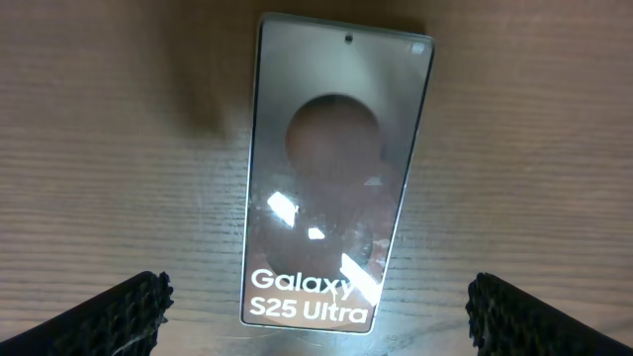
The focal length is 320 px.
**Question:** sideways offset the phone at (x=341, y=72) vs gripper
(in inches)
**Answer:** 0.4 inches to the right.

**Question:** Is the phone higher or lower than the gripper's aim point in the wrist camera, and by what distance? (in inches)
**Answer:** 2.0 inches up.

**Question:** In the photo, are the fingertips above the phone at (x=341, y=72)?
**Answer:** No.

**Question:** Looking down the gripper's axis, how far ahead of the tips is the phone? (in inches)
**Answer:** 3.0 inches.

